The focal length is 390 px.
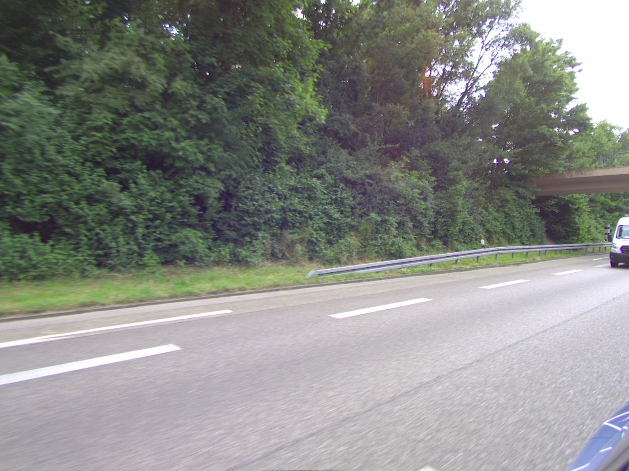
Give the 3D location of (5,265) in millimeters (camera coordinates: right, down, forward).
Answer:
(-6623, 627, 8189)

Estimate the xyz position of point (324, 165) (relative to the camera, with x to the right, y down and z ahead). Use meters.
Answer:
(0.45, -2.95, 16.94)

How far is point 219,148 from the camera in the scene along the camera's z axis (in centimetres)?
1154

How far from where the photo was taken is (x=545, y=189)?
33.7 m

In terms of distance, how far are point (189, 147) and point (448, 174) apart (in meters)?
16.4

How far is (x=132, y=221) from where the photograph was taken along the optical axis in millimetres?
10181

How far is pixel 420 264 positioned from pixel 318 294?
7826 millimetres

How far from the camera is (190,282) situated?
9.06 m

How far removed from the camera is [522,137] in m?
29.4

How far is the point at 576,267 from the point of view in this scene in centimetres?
1779

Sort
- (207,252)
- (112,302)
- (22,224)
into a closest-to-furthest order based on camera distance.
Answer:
(112,302) → (22,224) → (207,252)

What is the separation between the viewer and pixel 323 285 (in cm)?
1091

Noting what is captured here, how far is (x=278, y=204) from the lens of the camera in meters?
13.5

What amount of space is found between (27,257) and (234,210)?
577 cm

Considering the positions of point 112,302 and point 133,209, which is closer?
point 112,302

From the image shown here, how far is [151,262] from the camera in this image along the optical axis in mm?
10199

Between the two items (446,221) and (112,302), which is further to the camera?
(446,221)

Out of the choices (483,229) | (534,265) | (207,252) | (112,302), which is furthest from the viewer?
(483,229)

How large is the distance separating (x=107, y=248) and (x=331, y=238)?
815cm

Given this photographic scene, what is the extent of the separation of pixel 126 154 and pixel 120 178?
64 centimetres

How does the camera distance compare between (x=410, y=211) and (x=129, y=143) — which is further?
(x=410, y=211)

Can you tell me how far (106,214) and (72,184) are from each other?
1.01 meters

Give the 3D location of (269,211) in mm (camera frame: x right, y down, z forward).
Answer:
(-1550, -803, 13392)
